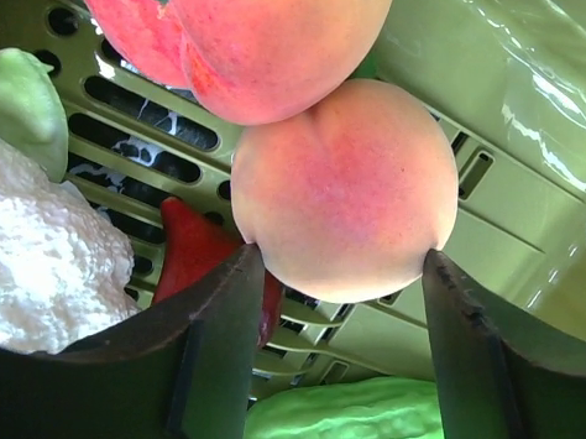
Is the white cauliflower @ (43, 266) positioned to the left or right of the gripper in this frame?
Answer: left
How far does the bumpy green gourd-like vegetable @ (370, 433) lie from the point of view of this shot in centimeters? Leave out the unit.
Answer: 21.3
What left-right shift would put the TCP in line with the bumpy green gourd-like vegetable @ (370, 433) in centimeters? Leave out the unit. Count right as positive.
Answer: 1.0
Tell me how far into the scene the white cauliflower @ (43, 266) sits, measured from the camera. Answer in centimeters. Leave out the unit.
Answer: 13.4
